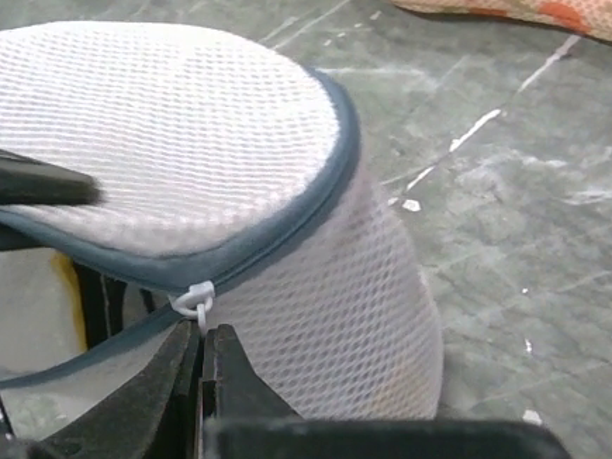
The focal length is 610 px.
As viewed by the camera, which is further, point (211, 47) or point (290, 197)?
point (211, 47)

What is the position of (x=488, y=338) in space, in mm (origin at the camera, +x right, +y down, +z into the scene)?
(77, 47, 272)

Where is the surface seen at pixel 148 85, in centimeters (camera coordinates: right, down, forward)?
(-4.7, -4.2, 17.8)

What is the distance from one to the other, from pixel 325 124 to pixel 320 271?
4.1 cm

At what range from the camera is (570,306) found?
0.267 m

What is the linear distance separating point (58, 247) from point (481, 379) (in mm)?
198

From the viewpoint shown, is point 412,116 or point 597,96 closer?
point 597,96

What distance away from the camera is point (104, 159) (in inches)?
5.93

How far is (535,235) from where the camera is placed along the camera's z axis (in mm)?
285

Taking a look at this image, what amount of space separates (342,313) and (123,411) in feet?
0.323

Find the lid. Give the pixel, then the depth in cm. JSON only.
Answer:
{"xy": [158, 124], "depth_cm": 16.6}

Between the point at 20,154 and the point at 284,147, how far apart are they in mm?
68

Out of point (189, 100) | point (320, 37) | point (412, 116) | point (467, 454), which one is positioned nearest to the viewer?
point (467, 454)

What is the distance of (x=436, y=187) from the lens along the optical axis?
311 millimetres

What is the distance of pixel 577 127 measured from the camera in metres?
0.300

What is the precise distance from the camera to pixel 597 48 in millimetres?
313

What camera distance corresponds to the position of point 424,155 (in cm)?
32.1

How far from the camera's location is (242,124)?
0.562 ft
